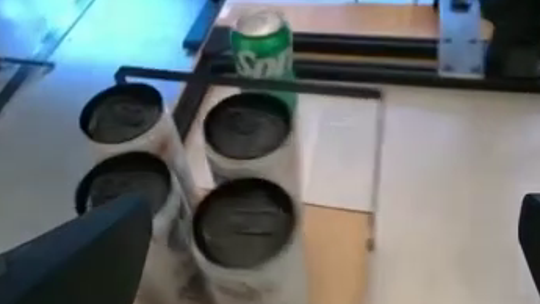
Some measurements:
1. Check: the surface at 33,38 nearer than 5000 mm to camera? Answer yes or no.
yes
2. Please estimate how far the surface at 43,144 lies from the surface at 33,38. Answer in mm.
approx. 716 mm
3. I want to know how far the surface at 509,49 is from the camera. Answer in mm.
approx. 549 mm
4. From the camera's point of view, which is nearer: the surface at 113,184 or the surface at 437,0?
the surface at 113,184
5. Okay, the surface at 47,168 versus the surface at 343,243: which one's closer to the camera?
the surface at 343,243
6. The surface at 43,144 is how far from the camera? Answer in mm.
approx. 1778 mm
